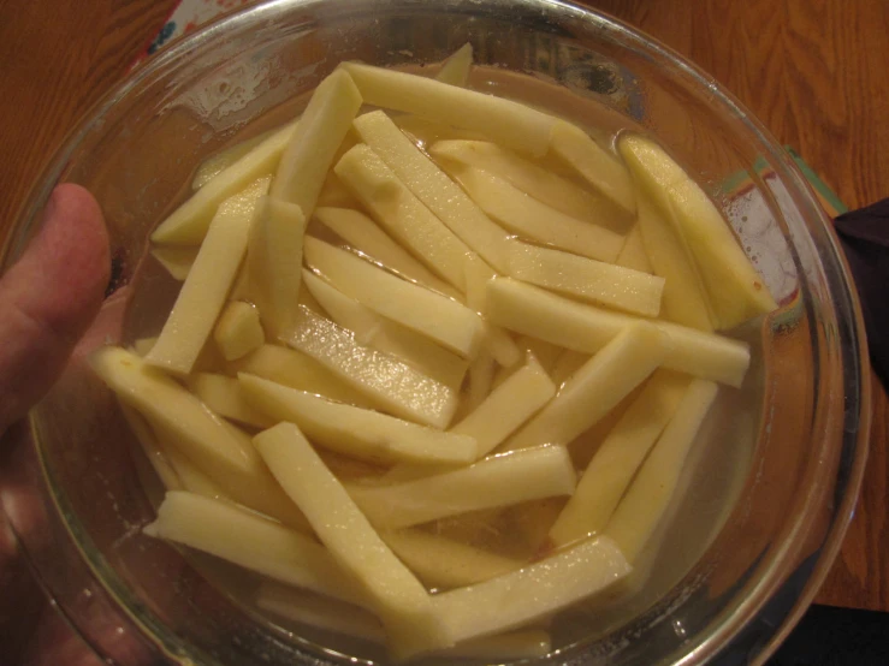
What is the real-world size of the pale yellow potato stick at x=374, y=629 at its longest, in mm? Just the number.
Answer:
81
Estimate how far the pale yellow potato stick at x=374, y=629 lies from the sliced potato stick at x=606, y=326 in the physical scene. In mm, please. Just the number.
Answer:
104
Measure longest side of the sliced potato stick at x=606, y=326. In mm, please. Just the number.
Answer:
73
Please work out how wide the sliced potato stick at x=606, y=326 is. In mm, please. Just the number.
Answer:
12
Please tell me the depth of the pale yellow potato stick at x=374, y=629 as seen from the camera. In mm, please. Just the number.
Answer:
247
